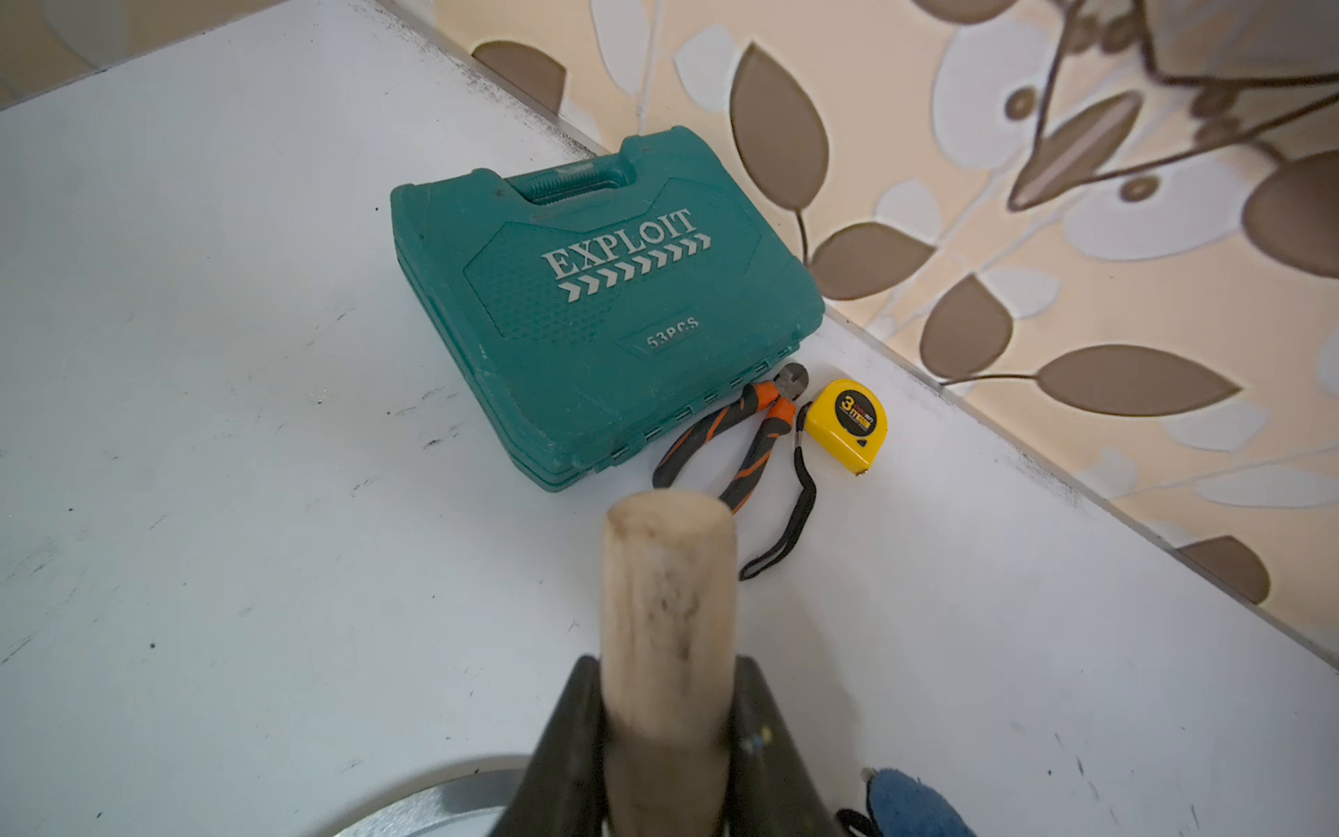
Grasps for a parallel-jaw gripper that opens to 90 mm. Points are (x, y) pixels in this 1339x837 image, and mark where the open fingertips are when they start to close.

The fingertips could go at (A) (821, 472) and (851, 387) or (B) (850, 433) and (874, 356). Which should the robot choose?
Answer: A

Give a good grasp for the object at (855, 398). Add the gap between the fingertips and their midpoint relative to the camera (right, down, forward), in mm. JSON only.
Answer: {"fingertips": [[785, 412], [873, 470]], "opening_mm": 79, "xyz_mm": [122, 17, 351]}

